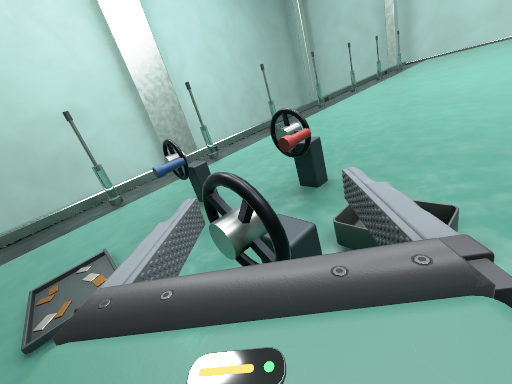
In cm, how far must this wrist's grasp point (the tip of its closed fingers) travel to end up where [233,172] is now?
68.1

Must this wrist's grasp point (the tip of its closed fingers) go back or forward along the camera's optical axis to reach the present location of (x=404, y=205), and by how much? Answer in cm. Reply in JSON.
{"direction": "back", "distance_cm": 7.7}

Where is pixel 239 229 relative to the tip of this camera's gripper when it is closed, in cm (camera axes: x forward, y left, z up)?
(0.7, 2.4, -2.5)

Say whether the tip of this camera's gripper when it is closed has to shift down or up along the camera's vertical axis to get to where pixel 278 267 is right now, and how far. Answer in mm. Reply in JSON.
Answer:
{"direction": "down", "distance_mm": 18}

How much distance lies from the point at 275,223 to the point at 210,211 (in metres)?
0.092

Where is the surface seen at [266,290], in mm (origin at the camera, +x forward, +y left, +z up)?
(64, -3, -26)

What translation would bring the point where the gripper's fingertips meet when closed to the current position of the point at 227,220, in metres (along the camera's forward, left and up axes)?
(0.010, 0.033, -0.018)

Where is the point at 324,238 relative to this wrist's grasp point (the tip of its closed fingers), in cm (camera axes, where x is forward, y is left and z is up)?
(19.9, -9.9, -6.9)

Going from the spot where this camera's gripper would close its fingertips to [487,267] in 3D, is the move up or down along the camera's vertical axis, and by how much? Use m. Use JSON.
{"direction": "down", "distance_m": 0.017}

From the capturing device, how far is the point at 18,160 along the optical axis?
2080 millimetres

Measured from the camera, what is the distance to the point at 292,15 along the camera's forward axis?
377.9cm

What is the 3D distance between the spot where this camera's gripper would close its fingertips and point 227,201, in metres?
0.457

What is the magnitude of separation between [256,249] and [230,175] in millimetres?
66

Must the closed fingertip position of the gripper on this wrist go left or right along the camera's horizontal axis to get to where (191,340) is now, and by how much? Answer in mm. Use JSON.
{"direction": "left", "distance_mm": 25}

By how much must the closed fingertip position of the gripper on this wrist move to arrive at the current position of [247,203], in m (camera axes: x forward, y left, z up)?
(-0.010, 0.017, -0.003)

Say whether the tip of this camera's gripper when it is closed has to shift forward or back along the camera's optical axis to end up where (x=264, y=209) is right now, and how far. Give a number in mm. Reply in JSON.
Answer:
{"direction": "back", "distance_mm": 19}

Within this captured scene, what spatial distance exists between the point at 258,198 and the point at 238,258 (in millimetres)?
96

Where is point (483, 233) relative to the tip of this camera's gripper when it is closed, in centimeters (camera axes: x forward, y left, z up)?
(12.0, -27.7, -4.8)

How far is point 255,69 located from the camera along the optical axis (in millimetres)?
3579

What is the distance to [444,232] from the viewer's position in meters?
0.085
